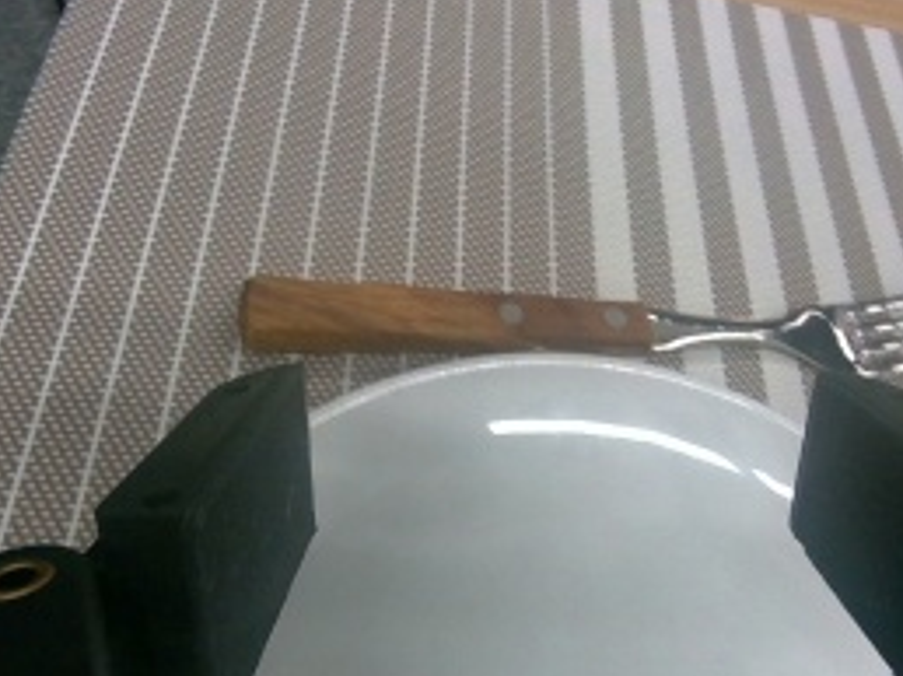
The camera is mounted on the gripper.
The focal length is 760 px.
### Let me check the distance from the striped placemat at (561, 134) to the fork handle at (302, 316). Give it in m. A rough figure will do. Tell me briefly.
approx 0.11 m

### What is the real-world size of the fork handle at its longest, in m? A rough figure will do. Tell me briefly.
0.10 m, roughly.

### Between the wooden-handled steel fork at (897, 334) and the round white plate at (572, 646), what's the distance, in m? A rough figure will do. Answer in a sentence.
I get 0.14 m.

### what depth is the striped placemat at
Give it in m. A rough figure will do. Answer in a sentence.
It's about 0.23 m away.

